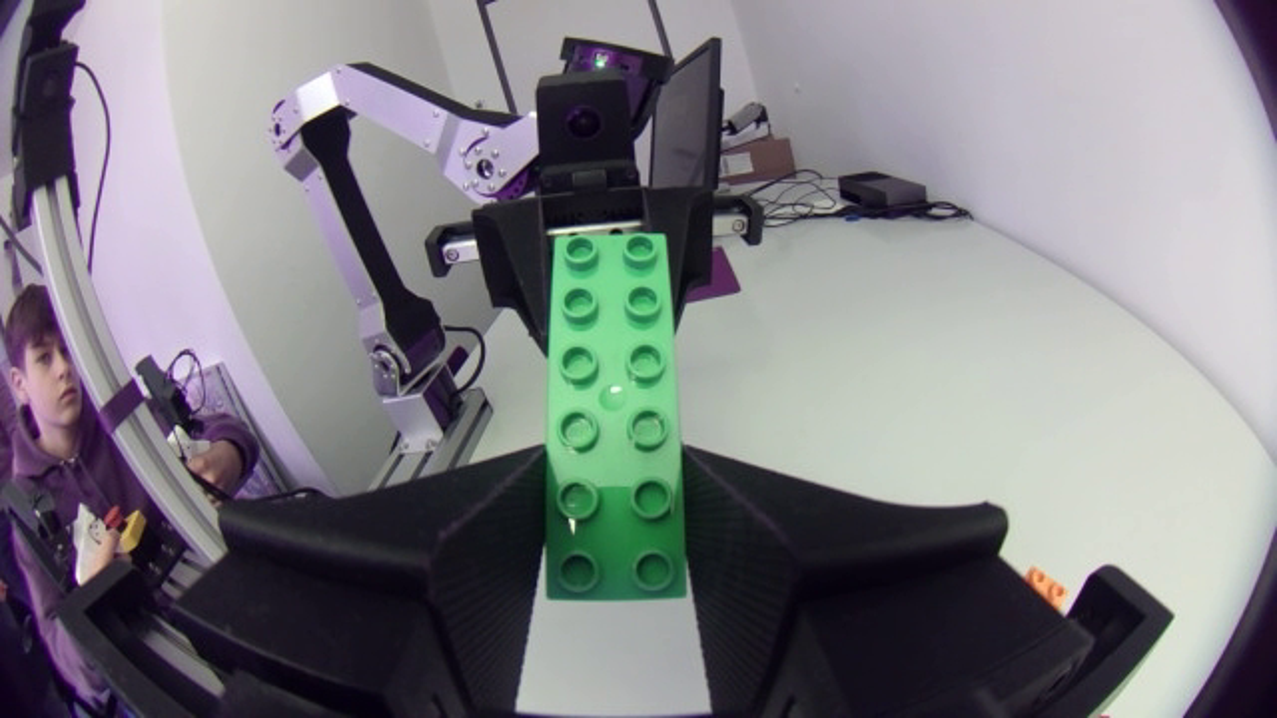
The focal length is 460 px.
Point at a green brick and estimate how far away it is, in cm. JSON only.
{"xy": [613, 439], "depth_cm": 10.6}
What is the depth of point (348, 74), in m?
0.294
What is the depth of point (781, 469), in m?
0.345
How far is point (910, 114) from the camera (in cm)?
82.9
